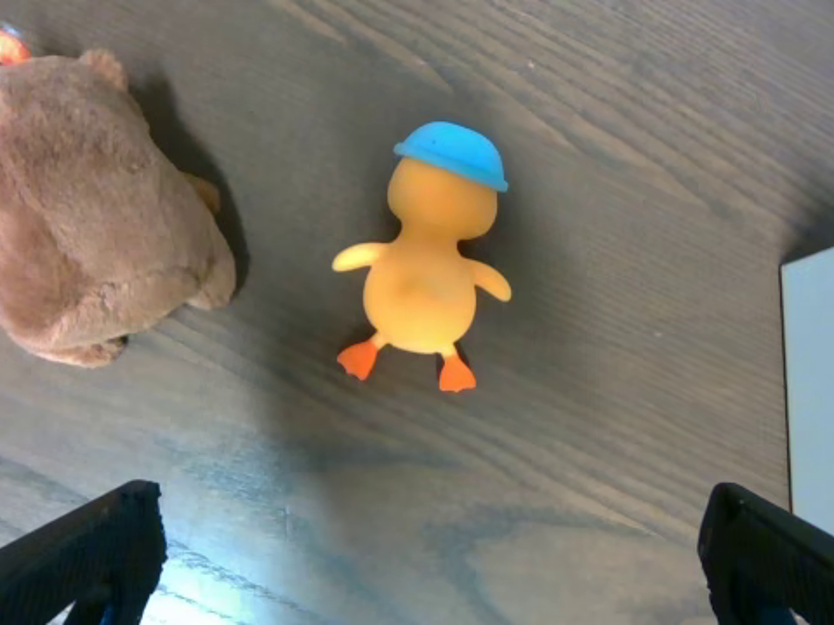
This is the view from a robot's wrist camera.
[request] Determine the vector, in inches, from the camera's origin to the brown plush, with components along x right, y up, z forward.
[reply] (-4.2, 0.9, 7.0)
